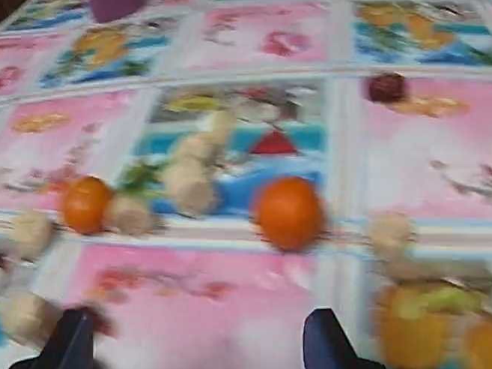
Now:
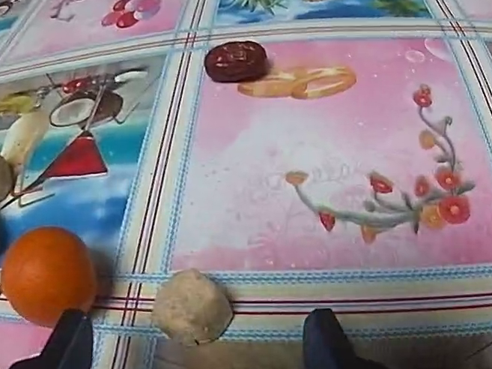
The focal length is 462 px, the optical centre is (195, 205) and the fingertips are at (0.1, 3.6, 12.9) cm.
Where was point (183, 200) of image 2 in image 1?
[365, 175]
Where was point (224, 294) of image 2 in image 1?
[412, 231]
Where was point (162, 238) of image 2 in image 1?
[355, 198]
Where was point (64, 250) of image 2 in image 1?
[311, 191]
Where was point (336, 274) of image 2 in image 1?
[472, 222]
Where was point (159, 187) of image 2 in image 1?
[346, 166]
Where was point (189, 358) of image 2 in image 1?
[390, 270]
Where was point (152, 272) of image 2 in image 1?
[352, 218]
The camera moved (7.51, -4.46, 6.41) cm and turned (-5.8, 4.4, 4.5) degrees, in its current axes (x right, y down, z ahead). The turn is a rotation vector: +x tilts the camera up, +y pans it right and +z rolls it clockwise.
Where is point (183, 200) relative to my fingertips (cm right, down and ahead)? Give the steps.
Same point in image 1: (365, 175)
Lens distortion: too large to triangulate
Estimated depth ≈ 17.6 cm
Right of the camera = (x - centre x) · depth / focal length = (183 - 195) · 17.6 / 462 = -0.5 cm
Down from the camera = (y - centre y) · depth / focal length = (200 - 205) · 17.6 / 462 = -0.2 cm
From the fingertips = (right, down, depth) - fingertips = (-0.5, -0.2, 17.6) - (0.1, 3.6, 12.9) = (-0.6, -3.8, 4.7) cm
If I closed now, would that point be between the fingertips? no
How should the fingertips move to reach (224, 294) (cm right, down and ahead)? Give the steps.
Same point in image 1: (412, 231)
Lens distortion: too large to triangulate
Estimated depth ≈ 13.7 cm
Right of the camera = (x - centre x) · depth / focal length = (224 - 195) · 13.7 / 462 = 0.9 cm
Down from the camera = (y - centre y) · depth / focal length = (294 - 205) · 13.7 / 462 = 2.6 cm
From the fingertips = (right, down, depth) - fingertips = (0.9, 2.6, 13.7) - (0.1, 3.6, 12.9) = (0.8, -1.0, 0.8) cm
If I closed now, would that point be between the fingertips? maybe
